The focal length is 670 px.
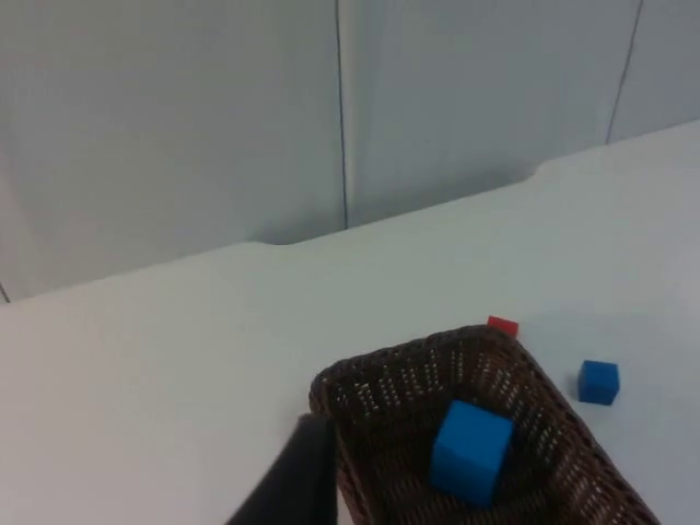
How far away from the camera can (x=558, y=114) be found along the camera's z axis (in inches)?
35.37

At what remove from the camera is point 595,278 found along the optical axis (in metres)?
0.753

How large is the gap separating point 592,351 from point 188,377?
0.396m

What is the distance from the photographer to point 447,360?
0.596 meters

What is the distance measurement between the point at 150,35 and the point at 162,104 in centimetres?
6.9

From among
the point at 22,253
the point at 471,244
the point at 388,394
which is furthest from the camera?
the point at 471,244

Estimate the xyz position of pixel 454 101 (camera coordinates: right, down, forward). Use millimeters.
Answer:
(121, -209, 812)

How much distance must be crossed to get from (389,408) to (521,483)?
124 mm

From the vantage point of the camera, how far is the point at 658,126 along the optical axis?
3.285 feet

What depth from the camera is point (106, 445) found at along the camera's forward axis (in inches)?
23.29

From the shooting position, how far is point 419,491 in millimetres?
541

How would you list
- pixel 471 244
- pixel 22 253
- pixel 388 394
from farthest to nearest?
pixel 471 244 → pixel 22 253 → pixel 388 394

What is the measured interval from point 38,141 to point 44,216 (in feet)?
0.279

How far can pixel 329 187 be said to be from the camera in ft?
2.690

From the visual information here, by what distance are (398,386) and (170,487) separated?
8.19 inches

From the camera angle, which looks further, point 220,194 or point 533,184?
point 533,184

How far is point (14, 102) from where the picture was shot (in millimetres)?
611

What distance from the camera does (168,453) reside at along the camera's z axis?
1.914ft

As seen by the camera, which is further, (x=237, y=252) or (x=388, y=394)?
(x=237, y=252)

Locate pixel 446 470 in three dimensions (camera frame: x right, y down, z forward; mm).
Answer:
(71, 151, 518)

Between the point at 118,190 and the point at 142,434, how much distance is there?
0.261 metres

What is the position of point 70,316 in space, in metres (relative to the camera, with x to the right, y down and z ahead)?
(-0.302, 0.045, 0.720)

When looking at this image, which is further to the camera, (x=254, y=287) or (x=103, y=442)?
(x=254, y=287)
